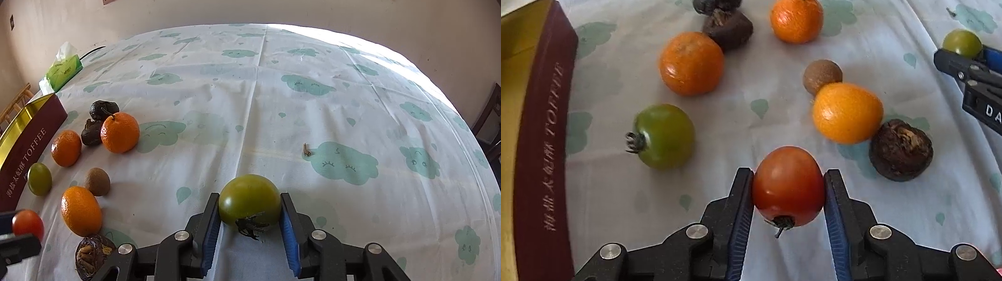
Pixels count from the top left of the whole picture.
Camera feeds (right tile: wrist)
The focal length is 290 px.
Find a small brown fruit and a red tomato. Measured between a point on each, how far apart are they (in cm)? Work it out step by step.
Small brown fruit: pixel (822, 76), depth ≈ 17.7 cm
Red tomato: pixel (788, 185), depth ≈ 10.3 cm
Difference across the image ≈ 5.1 cm
Depth difference = 17.7 - 10.3 = 7.4 cm
Straight-line distance = sqrt(difference across the image^2 + depth difference^2) = sqrt(5.1^2 + 7.4^2) = 9.0 cm
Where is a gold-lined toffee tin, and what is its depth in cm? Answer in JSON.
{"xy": [546, 122], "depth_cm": 13.5}
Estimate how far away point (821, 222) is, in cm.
14.8
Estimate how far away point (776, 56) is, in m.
0.21
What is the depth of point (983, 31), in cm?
25.0
